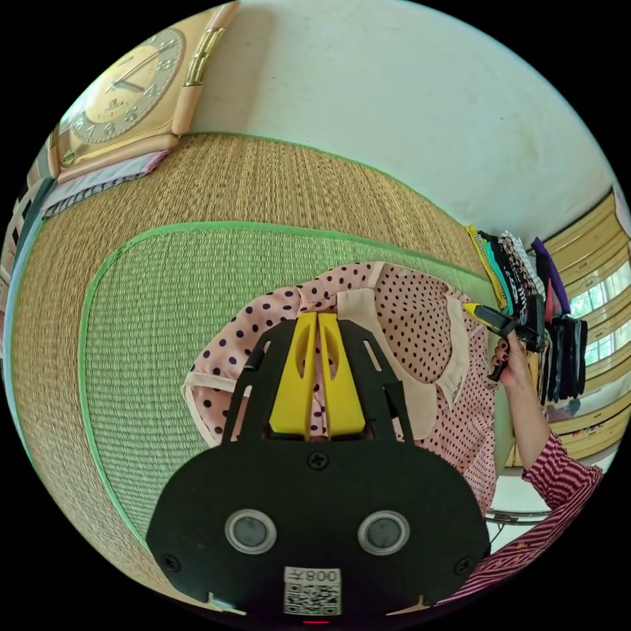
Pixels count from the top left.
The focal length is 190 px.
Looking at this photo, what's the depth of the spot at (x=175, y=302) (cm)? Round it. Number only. 15
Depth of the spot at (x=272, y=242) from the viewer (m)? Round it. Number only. 0.21
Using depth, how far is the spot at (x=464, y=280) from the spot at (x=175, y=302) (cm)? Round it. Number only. 63
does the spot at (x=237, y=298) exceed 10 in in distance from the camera No
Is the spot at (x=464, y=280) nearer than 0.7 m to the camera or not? Yes
